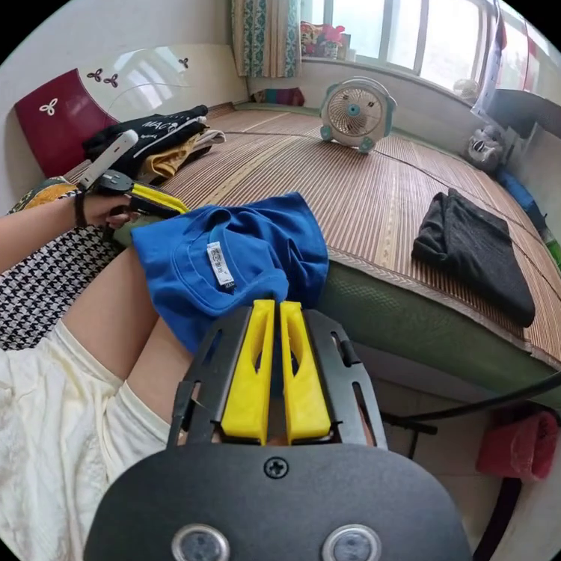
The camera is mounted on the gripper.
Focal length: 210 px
lens-to-spot at pixel column 149, row 142 distance: 50.8 cm
farthest of the spot at pixel column 396, row 215 and the spot at pixel column 455, row 308: the spot at pixel column 396, row 215
the spot at pixel column 190, row 201 range from camera: 54.8 cm
viewer distance to the spot at pixel column 419, row 276: 38.0 cm
the spot at pixel column 132, row 152 vs the spot at pixel column 429, row 375 closest: the spot at pixel column 132, row 152
